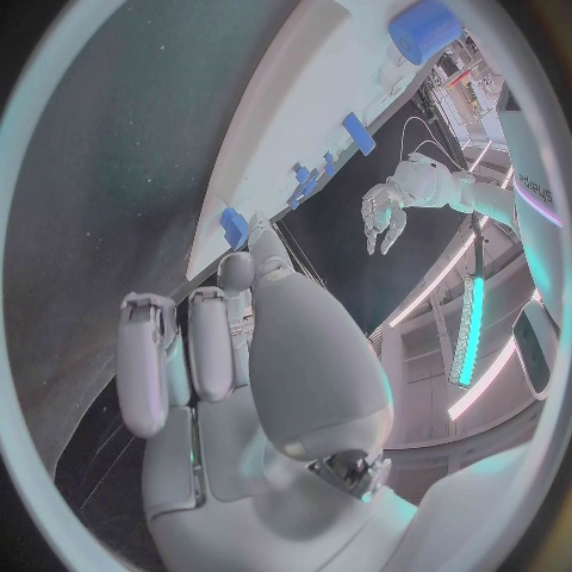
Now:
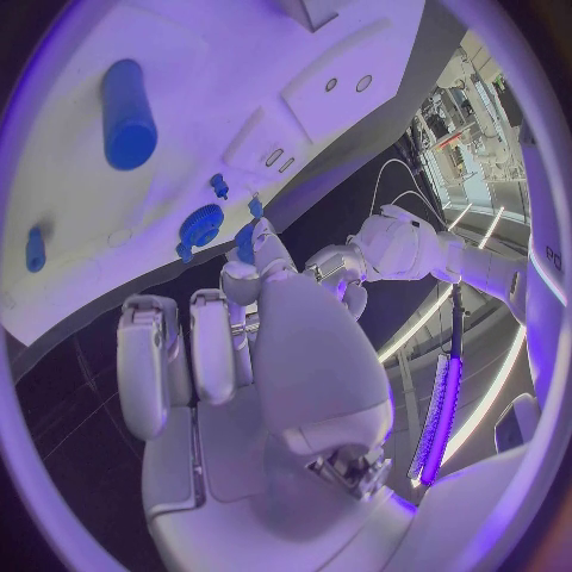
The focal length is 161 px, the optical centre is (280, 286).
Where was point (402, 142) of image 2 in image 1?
[416, 97]
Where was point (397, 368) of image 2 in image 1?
[431, 314]
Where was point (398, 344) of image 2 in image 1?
[429, 289]
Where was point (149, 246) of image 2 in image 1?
[278, 199]
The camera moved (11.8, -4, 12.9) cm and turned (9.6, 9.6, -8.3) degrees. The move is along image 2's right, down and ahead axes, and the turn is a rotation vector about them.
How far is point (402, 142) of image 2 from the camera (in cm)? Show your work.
Match in image 1: (416, 97)
Lens distortion: too large to triangulate
Estimated depth: about 44.9 cm
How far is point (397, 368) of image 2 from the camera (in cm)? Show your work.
Match in image 1: (431, 314)
Lens distortion: too large to triangulate
Estimated depth: about 234.6 cm
